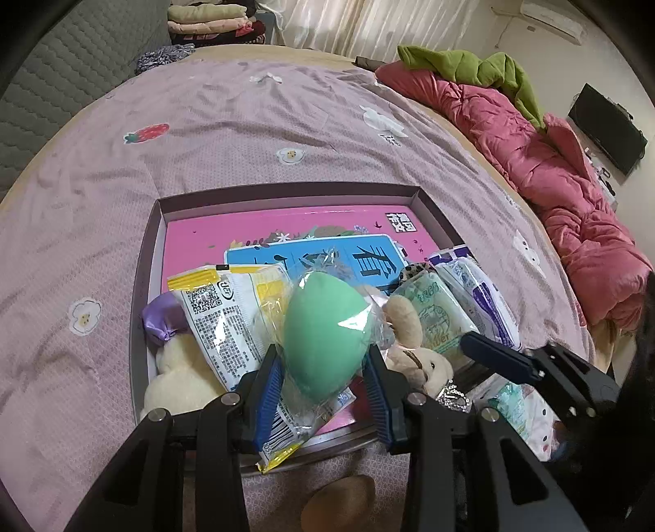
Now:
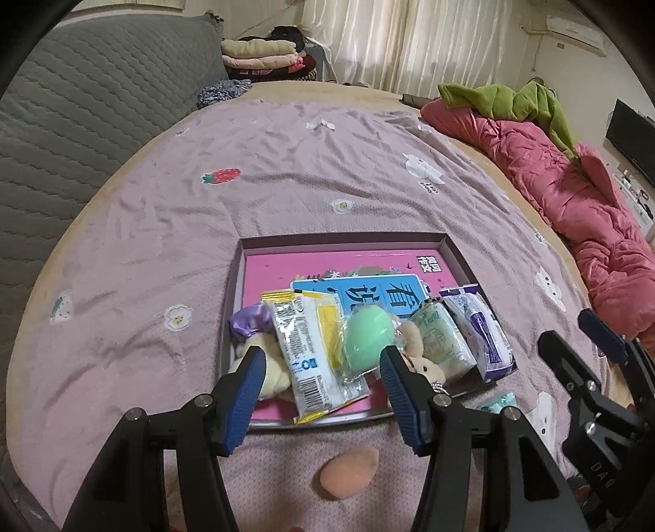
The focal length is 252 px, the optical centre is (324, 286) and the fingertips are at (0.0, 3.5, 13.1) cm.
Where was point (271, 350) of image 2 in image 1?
[198, 362]
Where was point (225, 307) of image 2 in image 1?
[135, 298]
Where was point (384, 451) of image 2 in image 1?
[377, 472]
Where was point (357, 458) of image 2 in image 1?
[349, 488]
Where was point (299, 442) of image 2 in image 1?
[276, 480]
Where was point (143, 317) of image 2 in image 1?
[49, 321]
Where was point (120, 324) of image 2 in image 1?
[27, 333]
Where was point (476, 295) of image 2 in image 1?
[469, 259]
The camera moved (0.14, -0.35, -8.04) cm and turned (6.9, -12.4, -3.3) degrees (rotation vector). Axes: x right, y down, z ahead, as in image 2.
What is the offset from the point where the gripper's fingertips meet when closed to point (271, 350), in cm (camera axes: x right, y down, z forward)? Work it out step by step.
Same point in image 1: (198, 362)
Lens distortion: too large to triangulate
Depth ≈ 20.9 cm
Right of the camera ≈ -4.6 cm
Down from the camera ≈ 5.5 cm
Offset = (right, down, depth) − fingertips = (-4.6, 5.5, 20.9) − (0.0, 3.5, 13.1) = (-4.6, 2.0, 7.8) cm
Between the fingers? no
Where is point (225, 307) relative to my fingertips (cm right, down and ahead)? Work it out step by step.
Same point in image 1: (135, 298)
Lens distortion: too large to triangulate
Depth ≈ 24.3 cm
Right of the camera ≈ -10.1 cm
Down from the camera ≈ 2.2 cm
Offset = (right, down, depth) − fingertips = (-10.1, 2.2, 24.3) − (0.0, 3.5, 13.1) = (-10.1, -1.3, 11.2) cm
Between the fingers? no
